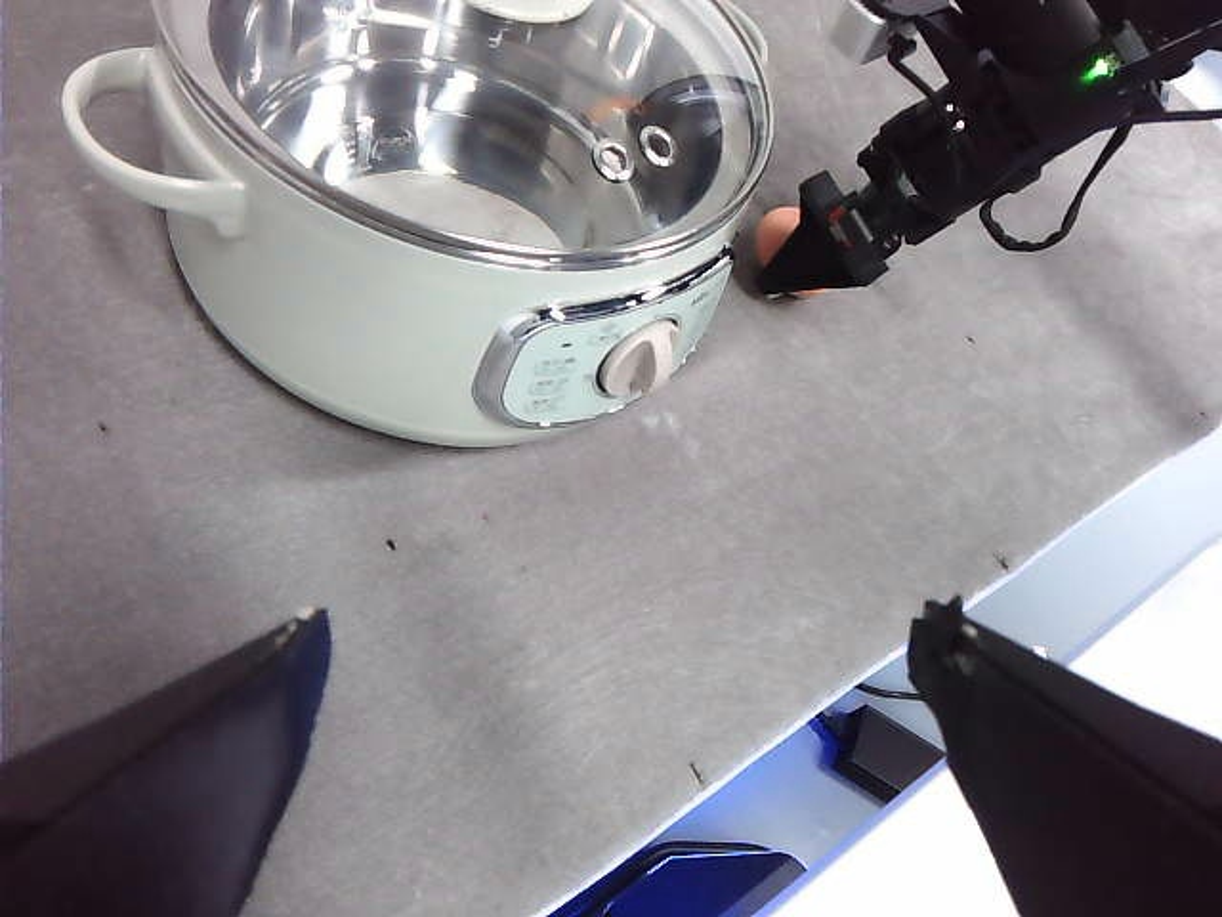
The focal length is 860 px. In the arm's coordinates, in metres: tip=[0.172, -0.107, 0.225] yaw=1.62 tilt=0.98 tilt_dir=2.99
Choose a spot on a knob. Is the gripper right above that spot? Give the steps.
Knob: at (638, 363)
Going straight down, the gripper lands at: (450, 870)
Error right in the image ≈ 0.046 m
Error up in the image ≈ 0.174 m
Image right, in the arm's axes = (cos(yaw), sin(yaw)) = (cos(1.62), sin(1.62)) = (-0.049, 0.999)
Image up, in the arm's axes = (-sin(yaw), cos(yaw)) = (-0.999, -0.049)
Move = error right × image right + error up × image up = 0.046 × (-0.049, 0.999) + 0.174 × (-0.999, -0.049) = (-0.176, 0.037) m
New position = tip + move = (0.172, -0.107) + (-0.176, 0.037) = (-0.004, -0.070) m
Distance to move = √((-0.176)² + 0.037²) = 0.180 m
Lined up (within 0.02 m)? 0.180 ≥ 0.02, so no
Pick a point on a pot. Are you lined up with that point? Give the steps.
Pot: at (520, 266)
Going straight down, the gripper lands at: (450, 870)
Error right in the image ≈ -0.010 m (as if seen from straight overhead; perspective puts the point's pixel right of the landing spot)
Error up in the image ≈ 0.163 m
Image right, in the arm's axes = (cos(yaw), sin(yaw)) = (cos(1.62), sin(1.62)) = (-0.049, 0.999)
Image up, in the arm's axes = (-sin(yaw), cos(yaw)) = (-0.999, -0.049)
Move = error right × image right + error up × image up = -0.010 × (-0.049, 0.999) + 0.163 × (-0.999, -0.049) = (-0.162, -0.018) m
New position = tip + move = (0.172, -0.107) + (-0.162, -0.018) = (0.010, -0.125) m
Distance to move = √((-0.162)² + (-0.018)²) = 0.163 m
Lined up (within 0.02 m)? 0.163 ≥ 0.02, so no
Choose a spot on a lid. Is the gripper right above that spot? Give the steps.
Lid: at (596, 138)
Going straight down, the gripper lands at: (450, 870)
Error right in the image ≈ 0.030 m
Error up in the image ≈ 0.327 m
Image right, in the arm's axes = (cos(yaw), sin(yaw)) = (cos(1.62), sin(1.62)) = (-0.049, 0.999)
Image up, in the arm's axes = (-sin(yaw), cos(yaw)) = (-0.999, -0.049)
Move = error right × image right + error up × image up = 0.030 × (-0.049, 0.999) + 0.327 × (-0.999, -0.049) = (-0.328, 0.014) m
New position = tip + move = (0.172, -0.107) + (-0.328, 0.014) = (-0.156, -0.093) m
Distance to move = √((-0.328)² + 0.014²) = 0.328 m
Lined up (within 0.02 m)? 0.328 ≥ 0.02, so no
